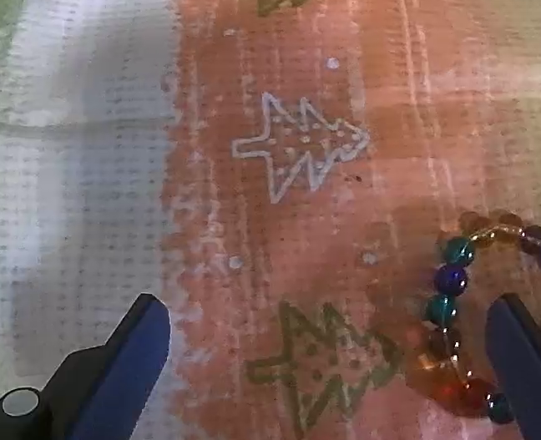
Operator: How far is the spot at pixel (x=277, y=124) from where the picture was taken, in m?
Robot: 0.159 meters.
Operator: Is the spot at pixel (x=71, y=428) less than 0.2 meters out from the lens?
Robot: Yes.
